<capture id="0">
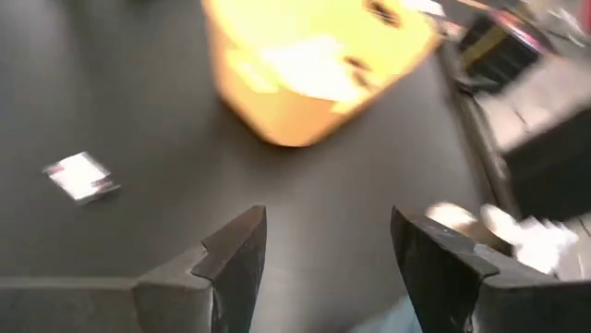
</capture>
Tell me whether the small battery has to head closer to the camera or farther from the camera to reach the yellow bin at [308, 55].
farther

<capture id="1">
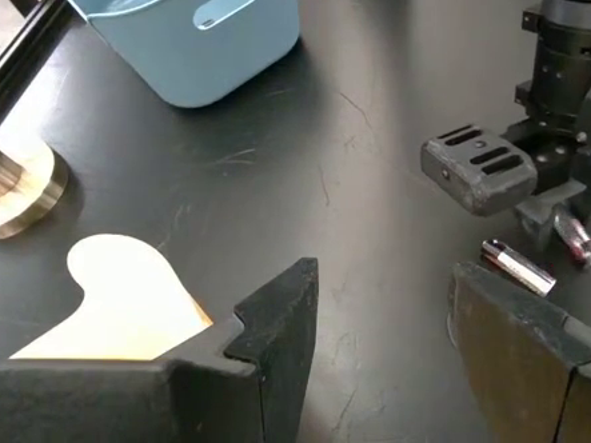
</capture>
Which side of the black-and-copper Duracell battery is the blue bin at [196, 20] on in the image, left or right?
left

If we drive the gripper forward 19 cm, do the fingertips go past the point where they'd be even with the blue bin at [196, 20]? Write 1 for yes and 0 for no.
0

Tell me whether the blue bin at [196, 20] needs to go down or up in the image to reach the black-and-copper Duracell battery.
down

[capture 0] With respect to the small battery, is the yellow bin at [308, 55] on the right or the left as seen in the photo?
right

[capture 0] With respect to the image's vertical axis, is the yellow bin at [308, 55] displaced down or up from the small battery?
up

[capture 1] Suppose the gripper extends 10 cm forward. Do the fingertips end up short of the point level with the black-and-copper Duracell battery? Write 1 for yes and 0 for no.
1

